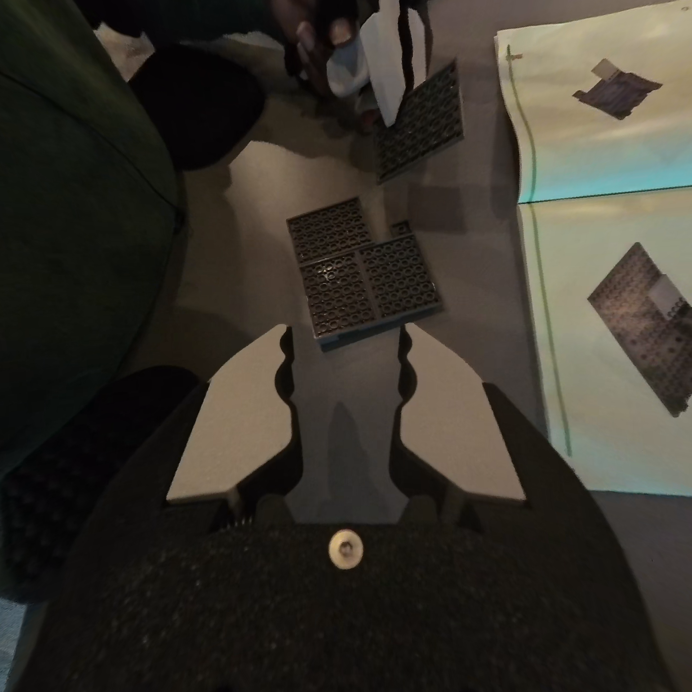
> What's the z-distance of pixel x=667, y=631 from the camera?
14.8 cm
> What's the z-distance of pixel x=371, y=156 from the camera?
26.4 cm
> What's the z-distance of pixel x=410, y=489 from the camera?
7.3 cm
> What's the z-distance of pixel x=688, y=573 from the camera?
15.2 cm
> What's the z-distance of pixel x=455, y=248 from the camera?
22.5 cm
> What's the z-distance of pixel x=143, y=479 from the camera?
6.4 cm
